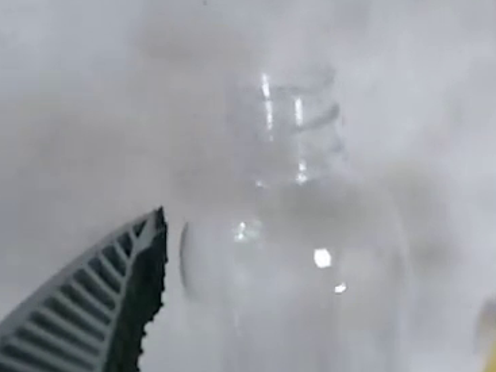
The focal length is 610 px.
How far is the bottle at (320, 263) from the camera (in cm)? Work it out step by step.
True size ≈ 5.1 cm
Opposite edges: (180, 263), (404, 263)
Size in pixels = 404 − 180 = 224 px
Distance from the camera = focal length × true size / size in pixels = 610 × 5.1 / 224 = 13.9 cm
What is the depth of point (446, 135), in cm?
13.0
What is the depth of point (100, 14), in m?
0.13
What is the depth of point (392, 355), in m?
0.14
